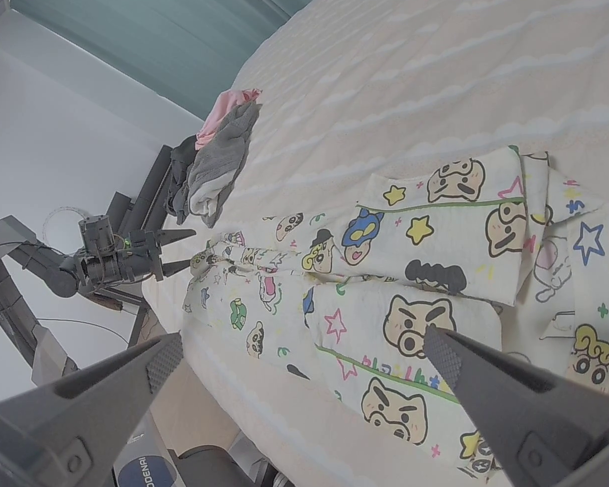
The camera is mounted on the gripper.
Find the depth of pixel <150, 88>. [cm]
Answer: 206.9
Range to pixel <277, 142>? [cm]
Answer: 50.3
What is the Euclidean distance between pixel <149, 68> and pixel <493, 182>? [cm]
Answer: 273.7
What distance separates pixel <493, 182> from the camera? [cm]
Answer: 14.9
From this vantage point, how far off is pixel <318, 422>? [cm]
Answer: 22.3
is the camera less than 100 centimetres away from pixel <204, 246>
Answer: yes
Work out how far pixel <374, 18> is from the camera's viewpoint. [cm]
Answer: 39.8
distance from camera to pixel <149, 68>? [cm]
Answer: 179.3
